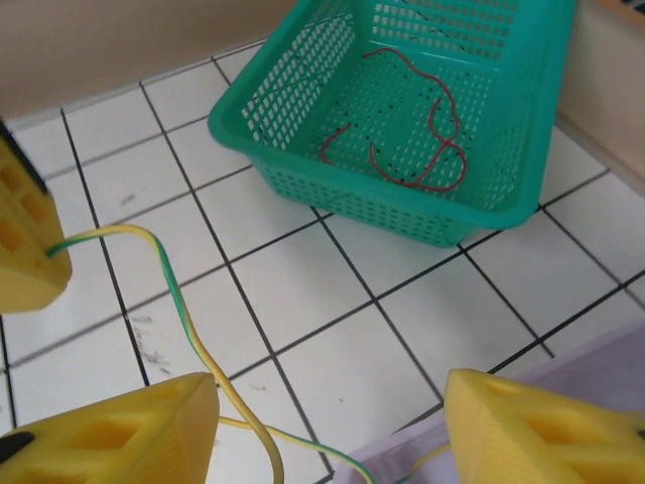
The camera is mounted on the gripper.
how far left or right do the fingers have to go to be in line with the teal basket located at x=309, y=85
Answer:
That's 17 mm to the left.
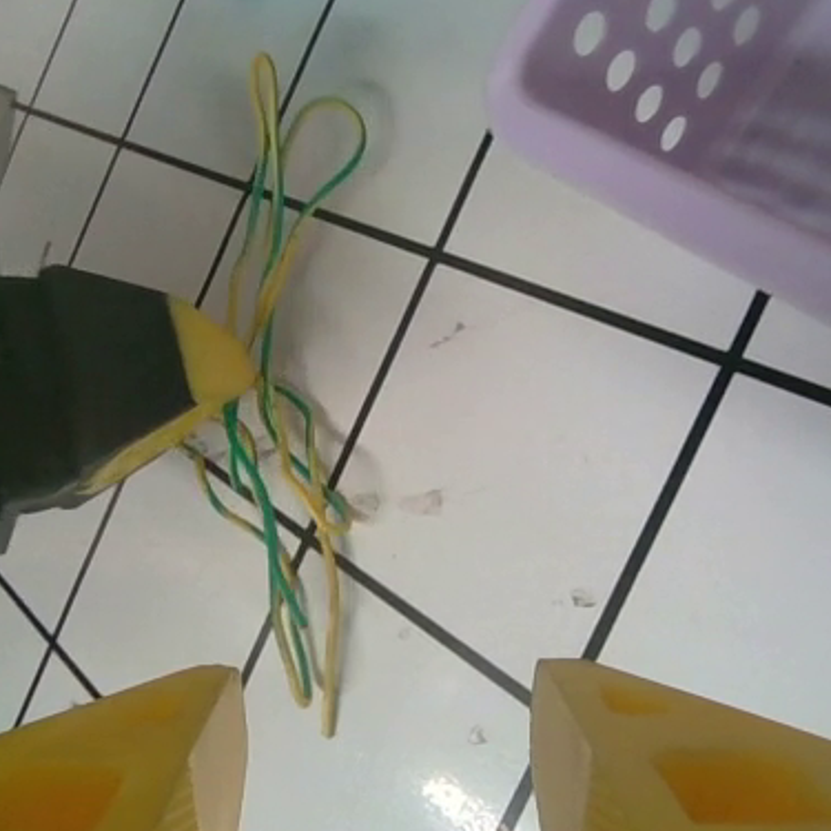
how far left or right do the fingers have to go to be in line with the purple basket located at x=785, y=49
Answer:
That's 100 mm to the right.
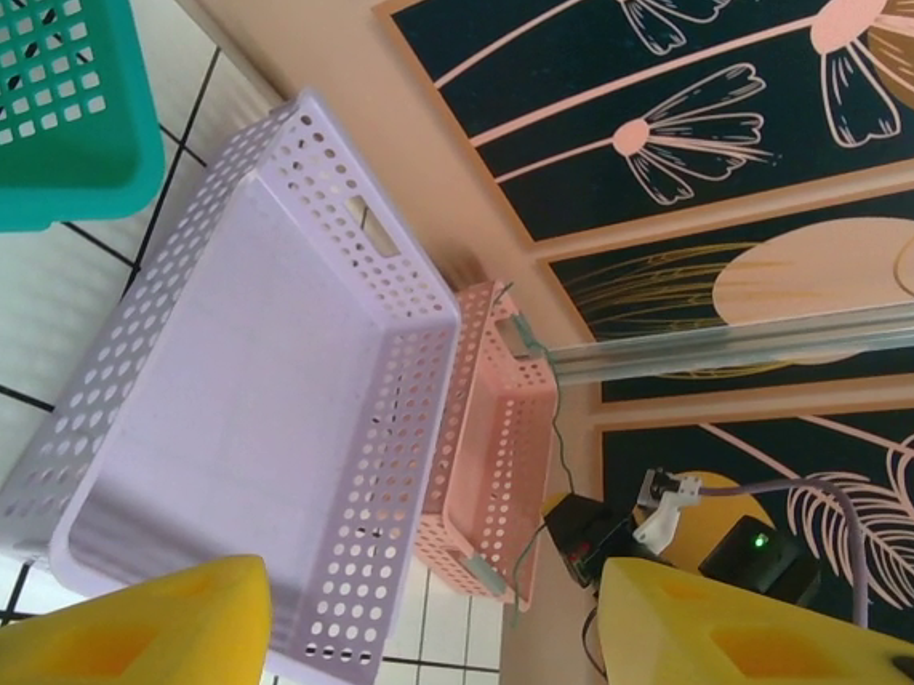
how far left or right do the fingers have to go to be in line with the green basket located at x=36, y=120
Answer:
That's 182 mm to the left.
